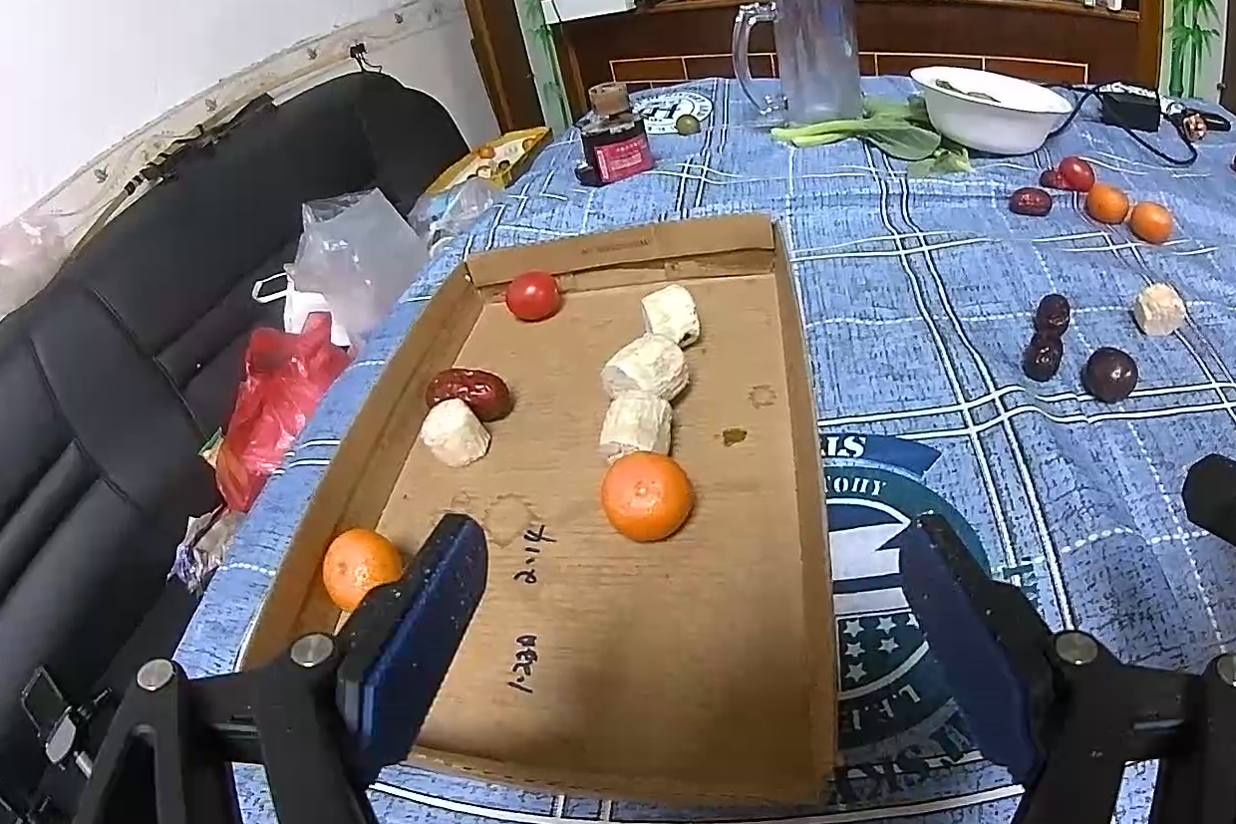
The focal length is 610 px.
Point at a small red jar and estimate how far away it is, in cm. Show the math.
Position in the image: (614, 147)
Edges: (581, 140), (643, 124)
Apparent span = √((643 − 581)² + (140 − 124)²) = 64 px
Actual span ≈ 5.6 cm
Depth = focal length × actual span / apparent span = 610 × 5.6 / 64 = 53.4 cm
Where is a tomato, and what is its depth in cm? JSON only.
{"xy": [534, 294], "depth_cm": 35.7}
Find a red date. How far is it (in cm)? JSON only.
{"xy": [469, 389], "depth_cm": 28.7}
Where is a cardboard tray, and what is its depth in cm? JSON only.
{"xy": [803, 382], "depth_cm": 24.6}
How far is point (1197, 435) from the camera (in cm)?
21.7
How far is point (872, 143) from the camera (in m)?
0.520
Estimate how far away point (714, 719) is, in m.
0.171
